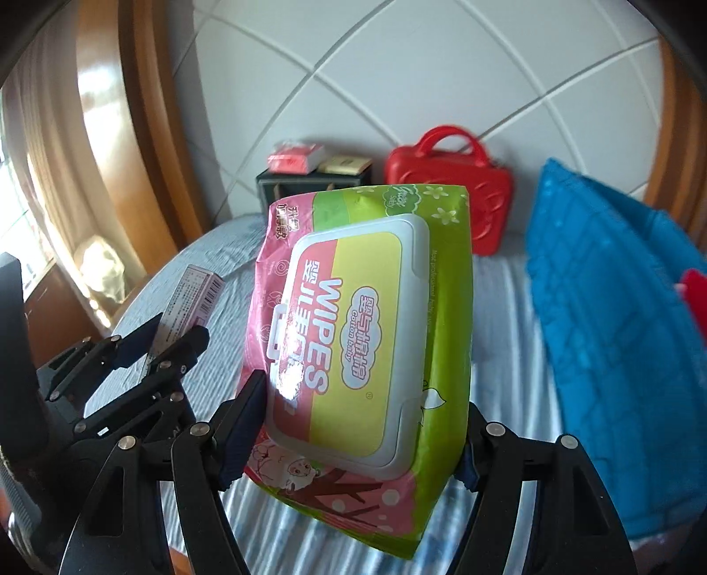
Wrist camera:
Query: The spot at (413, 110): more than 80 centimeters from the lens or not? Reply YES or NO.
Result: NO
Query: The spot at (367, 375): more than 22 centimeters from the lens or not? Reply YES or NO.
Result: NO
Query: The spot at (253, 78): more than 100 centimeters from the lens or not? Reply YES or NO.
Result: NO
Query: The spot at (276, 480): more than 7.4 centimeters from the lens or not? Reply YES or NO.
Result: YES
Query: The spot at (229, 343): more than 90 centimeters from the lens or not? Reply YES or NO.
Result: NO
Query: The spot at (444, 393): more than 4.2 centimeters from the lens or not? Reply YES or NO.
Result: YES
